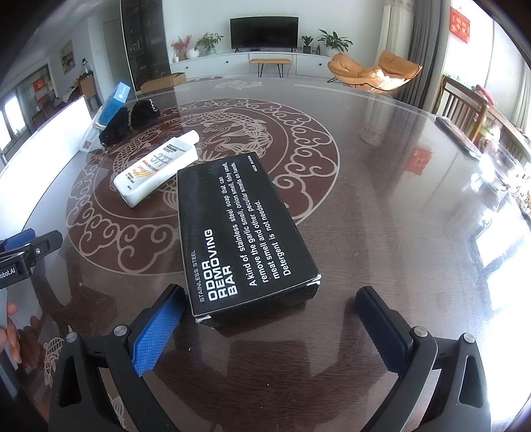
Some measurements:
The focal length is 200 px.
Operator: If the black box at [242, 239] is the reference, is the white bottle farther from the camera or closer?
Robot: Farther
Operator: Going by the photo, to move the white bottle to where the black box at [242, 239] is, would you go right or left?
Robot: Right
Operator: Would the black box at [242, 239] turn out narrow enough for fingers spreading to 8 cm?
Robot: Yes
